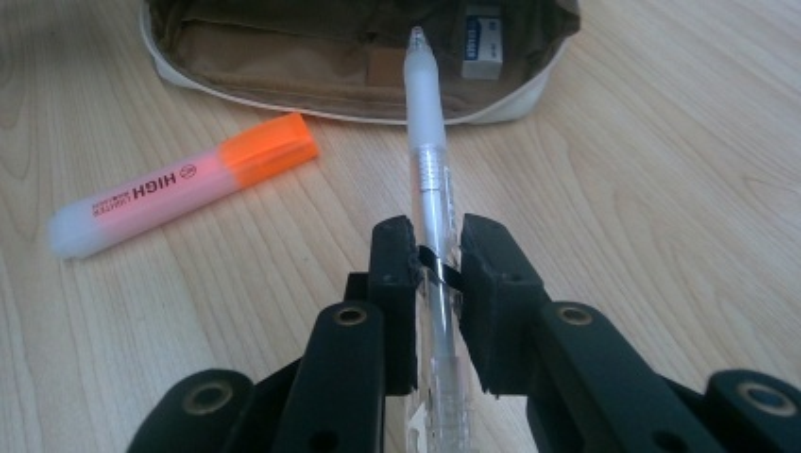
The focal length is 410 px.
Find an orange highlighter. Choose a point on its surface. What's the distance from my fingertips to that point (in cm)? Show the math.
Where the fingertips would meet: pixel (432, 249), depth: about 11.2 cm
Orange highlighter: pixel (104, 219), depth: about 17.1 cm
Ahead = object depth - fingertip depth = 17.1 - 11.2 = 5.9 cm
Right of the fingertips: about -13.3 cm
Down from the fingertips: about -0.9 cm
Distance = sqrt(ahead^2 + right^2 + down^2) = sqrt(5.9^2 + (-13.3)^2 + (-0.9)^2) = 14.6 cm
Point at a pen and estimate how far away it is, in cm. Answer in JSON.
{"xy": [435, 223], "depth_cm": 9.2}
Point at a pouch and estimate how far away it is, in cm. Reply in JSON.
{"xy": [301, 55], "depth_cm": 21.2}
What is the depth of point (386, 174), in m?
0.189
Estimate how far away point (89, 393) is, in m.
0.154
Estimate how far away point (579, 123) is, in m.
0.194
